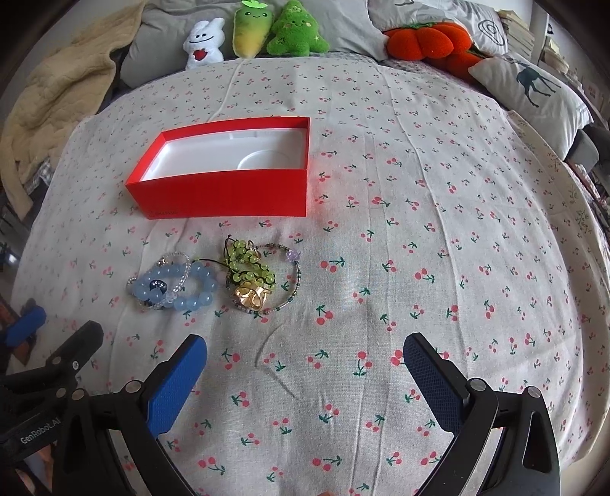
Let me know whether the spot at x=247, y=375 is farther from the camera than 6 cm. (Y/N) Y
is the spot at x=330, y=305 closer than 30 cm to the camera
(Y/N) Y
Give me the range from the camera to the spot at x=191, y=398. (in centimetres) 13.3 cm
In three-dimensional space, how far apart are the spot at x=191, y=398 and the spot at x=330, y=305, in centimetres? 12.4 cm
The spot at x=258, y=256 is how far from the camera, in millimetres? 188 mm
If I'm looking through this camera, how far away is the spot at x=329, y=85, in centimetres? 31.7 cm
